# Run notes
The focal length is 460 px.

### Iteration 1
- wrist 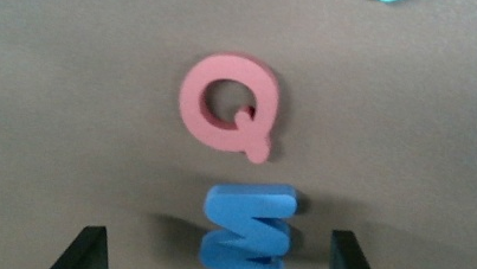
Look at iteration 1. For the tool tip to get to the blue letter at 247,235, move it 1.0cm right, 1.0cm up and 0.3cm back.

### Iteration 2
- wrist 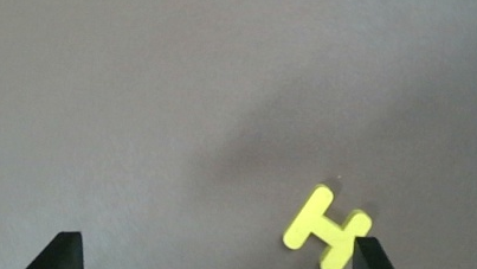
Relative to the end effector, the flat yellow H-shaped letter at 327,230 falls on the right.
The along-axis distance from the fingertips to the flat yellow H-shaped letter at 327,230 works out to 4.0cm.
